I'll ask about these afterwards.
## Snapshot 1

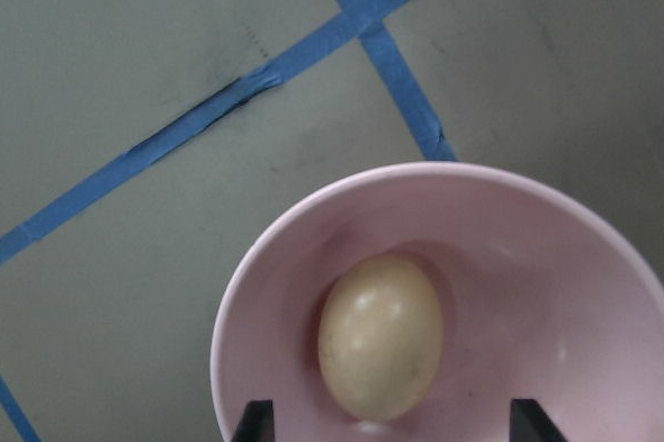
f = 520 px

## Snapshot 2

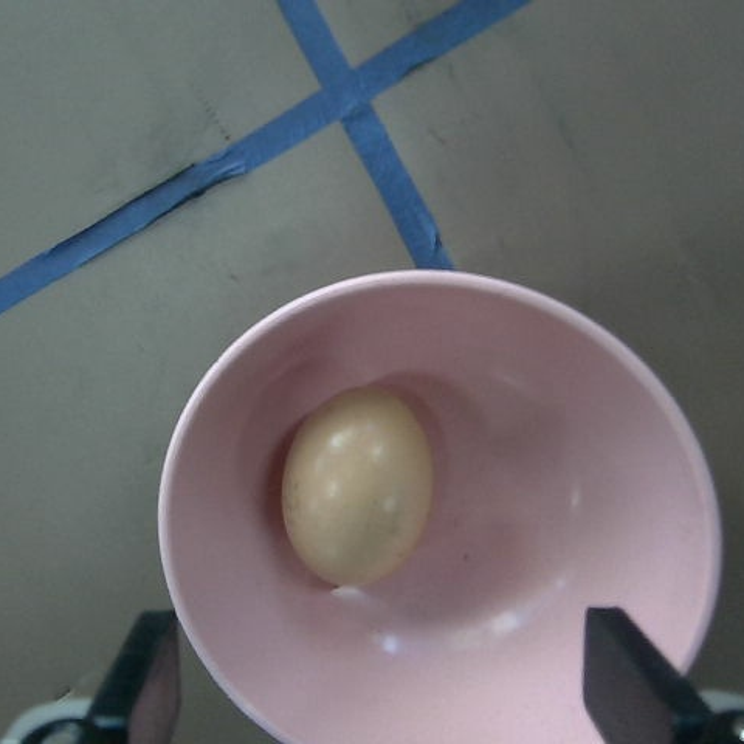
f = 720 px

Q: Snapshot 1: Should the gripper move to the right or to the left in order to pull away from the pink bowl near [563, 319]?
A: left
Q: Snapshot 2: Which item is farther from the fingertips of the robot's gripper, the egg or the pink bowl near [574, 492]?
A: pink bowl
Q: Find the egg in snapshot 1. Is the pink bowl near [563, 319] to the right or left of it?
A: right
